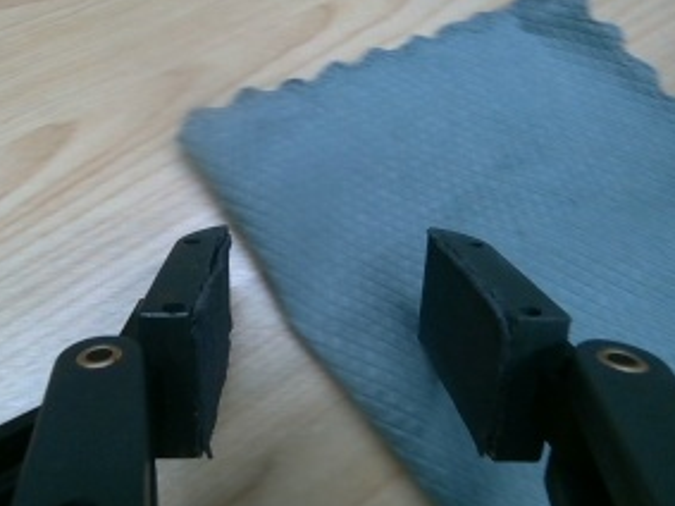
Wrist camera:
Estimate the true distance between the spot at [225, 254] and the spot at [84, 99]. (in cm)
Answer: 7.3 cm.
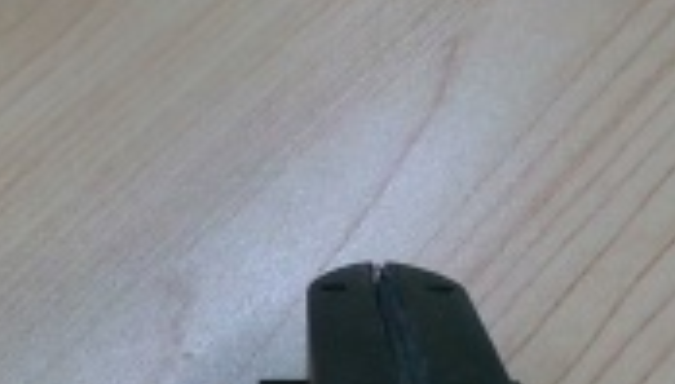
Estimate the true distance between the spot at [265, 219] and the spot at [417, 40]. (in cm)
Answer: 4.4 cm.
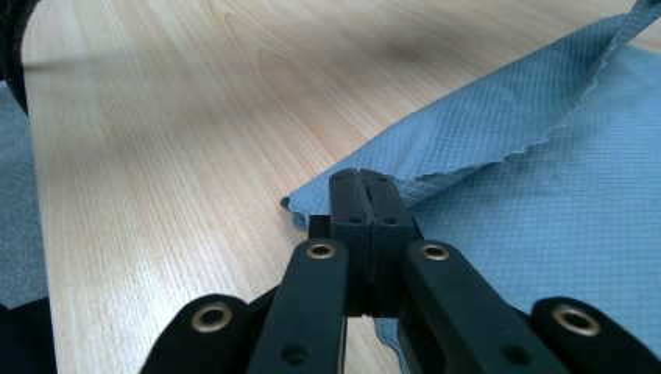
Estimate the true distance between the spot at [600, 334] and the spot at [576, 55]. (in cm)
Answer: 21.1 cm.
